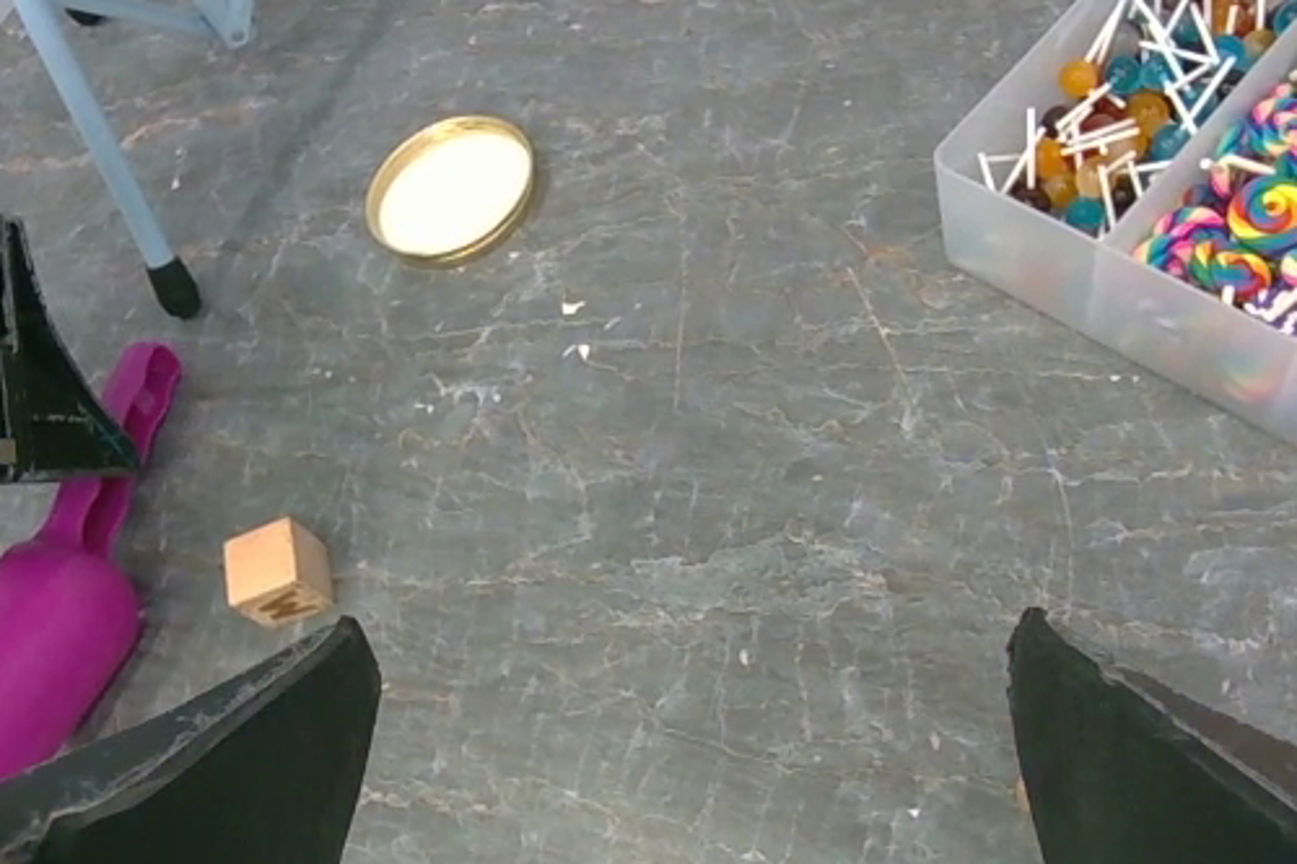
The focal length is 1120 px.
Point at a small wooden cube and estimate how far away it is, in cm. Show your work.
Pixel: (273, 553)
Opposite edges: (228, 590), (328, 556)
Apparent size = sqrt((328 - 228)**2 + (590 - 556)**2) = 106 px
Actual size ~ 4.0 cm
Depth = focal length * actual size / apparent size = 1120 * 4.0 / 106 = 42.3 cm
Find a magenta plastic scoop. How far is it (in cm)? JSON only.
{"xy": [53, 631], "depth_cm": 42.9}
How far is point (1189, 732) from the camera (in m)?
0.102
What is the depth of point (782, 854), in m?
0.369
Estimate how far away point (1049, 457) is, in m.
0.406
